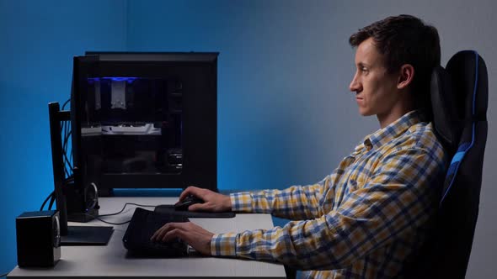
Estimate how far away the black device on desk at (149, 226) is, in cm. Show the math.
Opposite edges: (123, 245), (187, 245)
True size ~ 15.5 cm
Apparent size = 187 - 123 = 64 px
Focal length ~ 570 px
Depth = focal length * true size / apparent size = 570 * 15.5 / 64 = 138.0 cm
